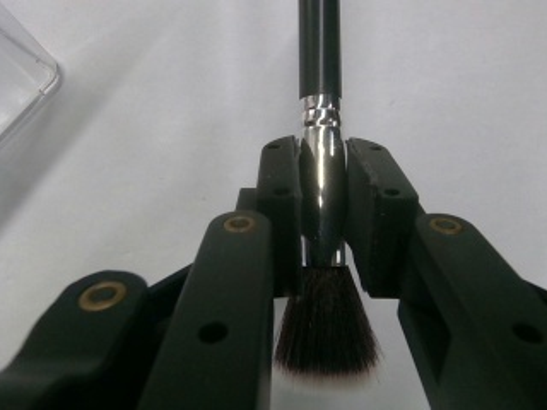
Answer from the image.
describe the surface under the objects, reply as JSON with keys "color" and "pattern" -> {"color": "white", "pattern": "plain"}
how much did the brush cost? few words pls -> Can't tell from the photo.
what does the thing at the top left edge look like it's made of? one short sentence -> It looks like clear plastic.
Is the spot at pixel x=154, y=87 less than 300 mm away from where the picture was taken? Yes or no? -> yes
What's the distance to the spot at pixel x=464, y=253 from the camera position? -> 67 mm
